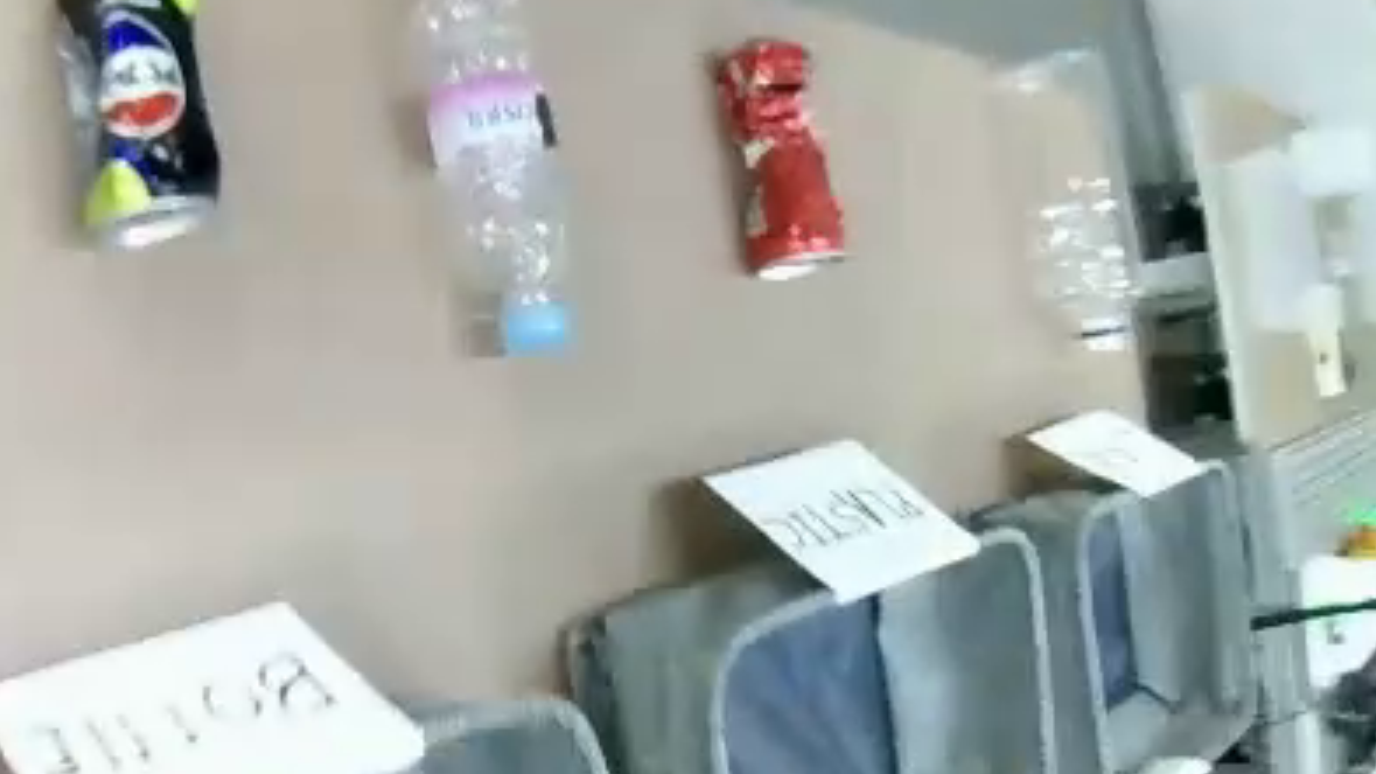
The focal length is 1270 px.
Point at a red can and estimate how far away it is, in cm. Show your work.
Position in the image: (796, 225)
Endpoints: (762, 39), (799, 274)
Size in the image = √((799 - 762)² + (274 - 39)²) = 238 px
Real size ≈ 13.4 cm
Distance = focal length × real size / size in the image = 1270 × 13.4 / 238 = 71.5 cm
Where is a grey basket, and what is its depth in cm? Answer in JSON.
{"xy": [957, 628], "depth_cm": 75.4}
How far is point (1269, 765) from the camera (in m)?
2.073
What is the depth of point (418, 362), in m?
0.542
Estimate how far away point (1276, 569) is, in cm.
196.4
